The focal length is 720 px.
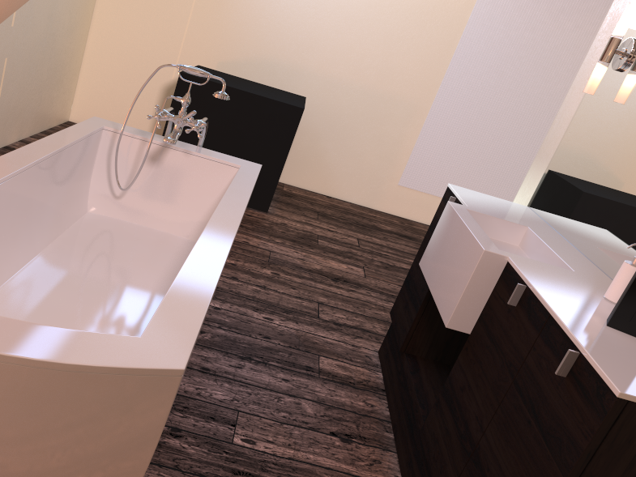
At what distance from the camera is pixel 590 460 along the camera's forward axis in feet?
4.66

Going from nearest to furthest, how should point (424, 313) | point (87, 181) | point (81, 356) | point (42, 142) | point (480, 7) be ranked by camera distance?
point (81, 356)
point (42, 142)
point (424, 313)
point (87, 181)
point (480, 7)

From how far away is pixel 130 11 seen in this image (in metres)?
5.76

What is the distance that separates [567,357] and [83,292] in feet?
5.05

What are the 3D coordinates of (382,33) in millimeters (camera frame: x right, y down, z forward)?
(504, -1625, 5823)

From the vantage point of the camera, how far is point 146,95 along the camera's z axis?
5952 mm

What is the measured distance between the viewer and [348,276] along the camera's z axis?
4.32m

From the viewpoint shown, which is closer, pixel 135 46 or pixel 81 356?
pixel 81 356

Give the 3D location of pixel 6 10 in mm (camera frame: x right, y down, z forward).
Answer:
(-1454, -1061, 3327)

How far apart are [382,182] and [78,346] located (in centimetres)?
504

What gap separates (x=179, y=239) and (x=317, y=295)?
979mm

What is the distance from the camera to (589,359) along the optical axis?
1500mm

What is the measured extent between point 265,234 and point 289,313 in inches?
47.0

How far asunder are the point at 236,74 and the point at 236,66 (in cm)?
6

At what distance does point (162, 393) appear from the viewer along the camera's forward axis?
4.47ft

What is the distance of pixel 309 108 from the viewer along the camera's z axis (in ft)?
19.7

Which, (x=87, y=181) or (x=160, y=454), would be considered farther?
(x=87, y=181)

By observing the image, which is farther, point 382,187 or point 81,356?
point 382,187

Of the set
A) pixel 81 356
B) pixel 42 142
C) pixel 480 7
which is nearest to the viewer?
pixel 81 356

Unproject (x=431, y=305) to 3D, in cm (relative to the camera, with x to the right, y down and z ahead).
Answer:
(45, 27, 286)

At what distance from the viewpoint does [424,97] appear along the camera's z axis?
5974mm

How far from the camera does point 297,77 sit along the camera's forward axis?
5.92 meters

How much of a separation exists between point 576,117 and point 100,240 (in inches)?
78.3
